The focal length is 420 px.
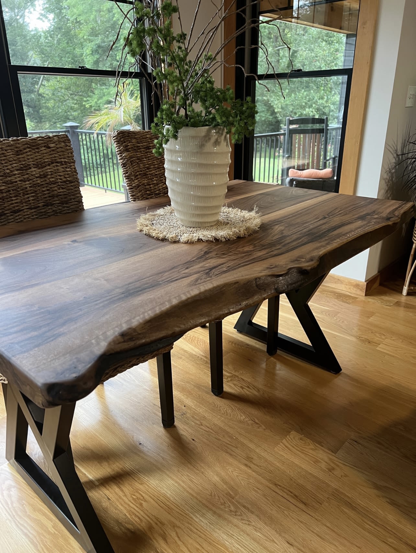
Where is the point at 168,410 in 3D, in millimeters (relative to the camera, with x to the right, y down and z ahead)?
(-145, 489, 1535)

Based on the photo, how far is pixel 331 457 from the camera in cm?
142

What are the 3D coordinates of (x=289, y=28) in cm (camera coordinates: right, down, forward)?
(50, -153, 260)

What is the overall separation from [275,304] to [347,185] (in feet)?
3.33

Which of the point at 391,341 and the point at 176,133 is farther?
the point at 391,341

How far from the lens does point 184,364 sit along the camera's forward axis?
1.95 metres

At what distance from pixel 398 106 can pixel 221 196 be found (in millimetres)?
1588

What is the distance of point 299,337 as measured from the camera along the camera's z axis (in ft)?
7.10

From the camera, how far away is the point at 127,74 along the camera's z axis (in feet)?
8.46

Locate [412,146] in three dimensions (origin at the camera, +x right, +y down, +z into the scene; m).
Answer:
(1.24, -0.79, 2.57)

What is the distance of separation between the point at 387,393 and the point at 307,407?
35 cm

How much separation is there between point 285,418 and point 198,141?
3.46 ft

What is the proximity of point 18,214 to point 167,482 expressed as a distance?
107cm

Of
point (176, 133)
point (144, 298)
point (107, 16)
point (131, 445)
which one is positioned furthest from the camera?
point (107, 16)

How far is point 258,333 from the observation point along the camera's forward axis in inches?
83.6

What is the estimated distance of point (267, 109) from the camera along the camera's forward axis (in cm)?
288

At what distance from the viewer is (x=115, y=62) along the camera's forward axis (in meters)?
2.44

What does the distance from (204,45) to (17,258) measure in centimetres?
80

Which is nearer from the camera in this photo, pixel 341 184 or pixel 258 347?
pixel 258 347

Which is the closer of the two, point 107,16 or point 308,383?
point 308,383

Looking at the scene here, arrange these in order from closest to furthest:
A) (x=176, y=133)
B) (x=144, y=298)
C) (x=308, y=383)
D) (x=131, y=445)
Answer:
(x=144, y=298), (x=176, y=133), (x=131, y=445), (x=308, y=383)

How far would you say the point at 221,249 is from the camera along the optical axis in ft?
3.84

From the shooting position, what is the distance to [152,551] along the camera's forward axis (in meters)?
1.13
